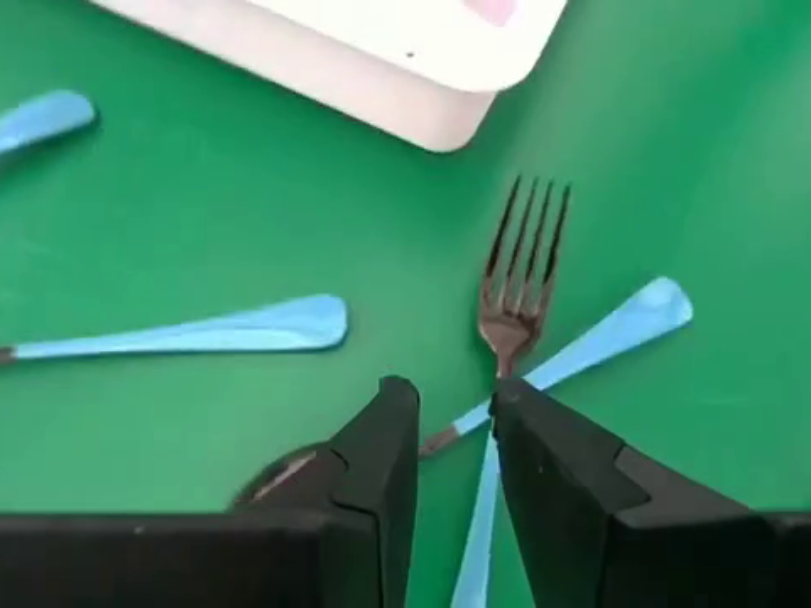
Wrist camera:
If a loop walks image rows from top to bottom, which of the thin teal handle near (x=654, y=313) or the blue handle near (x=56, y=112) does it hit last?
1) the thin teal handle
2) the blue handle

1) the thin teal handle

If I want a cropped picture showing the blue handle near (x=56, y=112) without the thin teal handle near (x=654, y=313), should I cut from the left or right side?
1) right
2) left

1) right

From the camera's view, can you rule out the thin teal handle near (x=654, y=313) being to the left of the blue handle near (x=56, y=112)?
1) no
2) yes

2) yes

